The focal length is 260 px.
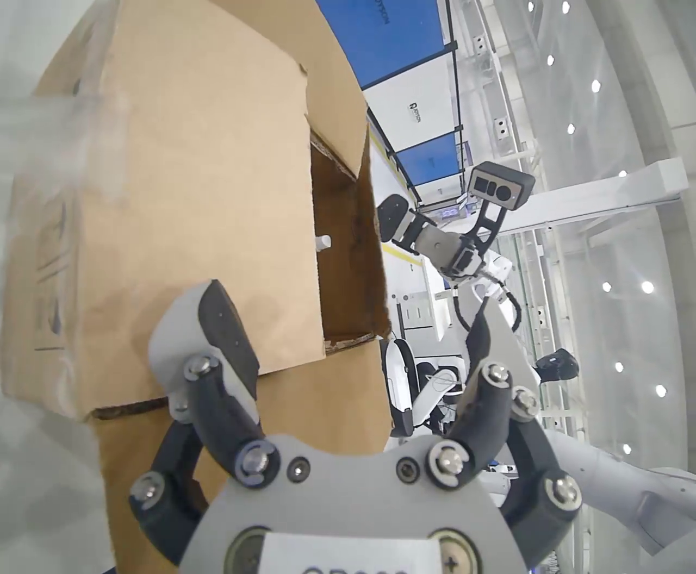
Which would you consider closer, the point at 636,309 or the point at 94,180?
the point at 94,180

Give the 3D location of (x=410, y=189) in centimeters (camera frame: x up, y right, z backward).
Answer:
(179.9, 107.4, -476.0)

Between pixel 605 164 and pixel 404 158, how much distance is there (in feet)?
10.945

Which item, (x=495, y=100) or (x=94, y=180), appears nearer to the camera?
(x=94, y=180)

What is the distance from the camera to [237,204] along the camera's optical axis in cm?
15.8

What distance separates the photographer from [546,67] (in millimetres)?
4452

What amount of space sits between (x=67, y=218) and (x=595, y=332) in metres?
6.898

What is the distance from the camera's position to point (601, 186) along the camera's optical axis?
3696mm

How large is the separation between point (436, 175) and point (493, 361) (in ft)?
15.930

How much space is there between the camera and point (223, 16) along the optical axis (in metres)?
0.165

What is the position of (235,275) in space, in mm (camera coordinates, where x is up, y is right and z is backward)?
(7, -68, -149)

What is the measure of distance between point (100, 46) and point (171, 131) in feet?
0.147

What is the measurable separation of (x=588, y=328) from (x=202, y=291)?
6.785 metres

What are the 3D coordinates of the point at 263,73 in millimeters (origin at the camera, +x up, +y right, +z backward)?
(167, -70, -194)

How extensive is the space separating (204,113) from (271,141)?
0.173ft

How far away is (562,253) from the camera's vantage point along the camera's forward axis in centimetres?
505.4

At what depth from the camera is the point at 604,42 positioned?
3.235 metres

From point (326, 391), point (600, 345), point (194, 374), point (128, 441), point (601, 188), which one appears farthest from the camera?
point (600, 345)

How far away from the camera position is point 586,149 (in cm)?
416.1

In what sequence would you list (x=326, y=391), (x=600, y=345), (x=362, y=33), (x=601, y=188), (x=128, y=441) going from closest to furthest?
(x=128, y=441) < (x=326, y=391) < (x=362, y=33) < (x=601, y=188) < (x=600, y=345)

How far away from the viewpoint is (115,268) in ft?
0.332

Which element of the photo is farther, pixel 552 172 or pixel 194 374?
pixel 552 172

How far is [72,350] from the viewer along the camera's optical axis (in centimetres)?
8.9
